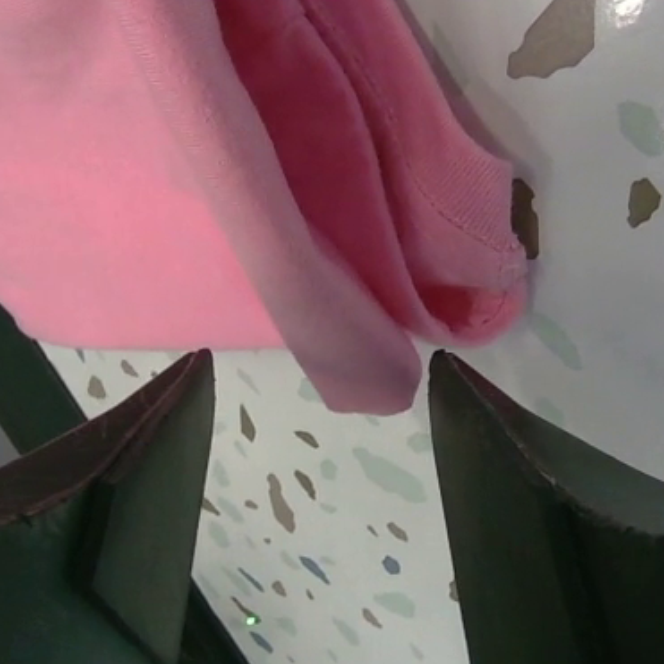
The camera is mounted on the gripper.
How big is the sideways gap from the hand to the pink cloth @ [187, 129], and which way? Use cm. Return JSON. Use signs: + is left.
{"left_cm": 2.2}
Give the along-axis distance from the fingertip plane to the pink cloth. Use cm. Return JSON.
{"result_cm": 1.2}
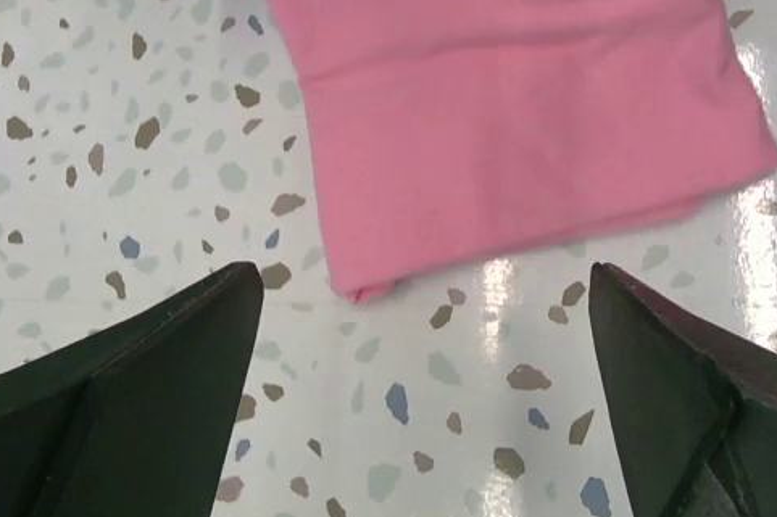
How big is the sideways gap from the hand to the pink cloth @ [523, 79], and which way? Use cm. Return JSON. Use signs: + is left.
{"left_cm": -4.2}
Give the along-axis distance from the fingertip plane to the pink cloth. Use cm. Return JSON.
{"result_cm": 16.2}
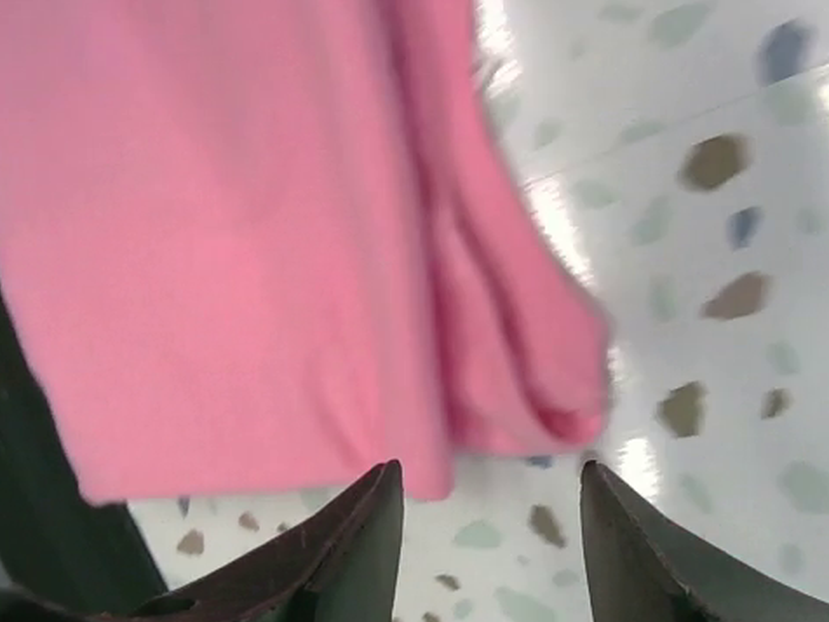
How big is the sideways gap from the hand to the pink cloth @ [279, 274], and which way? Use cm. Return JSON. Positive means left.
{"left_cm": 7.3}
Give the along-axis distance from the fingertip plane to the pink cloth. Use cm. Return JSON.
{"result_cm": 10.0}
